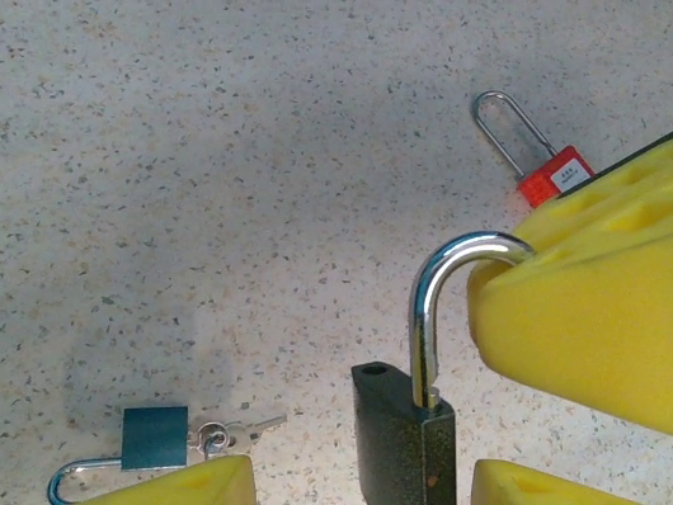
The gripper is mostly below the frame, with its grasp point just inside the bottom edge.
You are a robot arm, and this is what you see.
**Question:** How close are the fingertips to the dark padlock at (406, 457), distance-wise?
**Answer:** roughly 10 mm

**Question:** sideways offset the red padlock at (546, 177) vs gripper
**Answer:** right by 106 mm

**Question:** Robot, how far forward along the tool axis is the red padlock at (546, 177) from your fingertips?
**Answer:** roughly 224 mm

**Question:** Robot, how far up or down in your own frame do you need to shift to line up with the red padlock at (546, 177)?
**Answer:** up by 8 mm

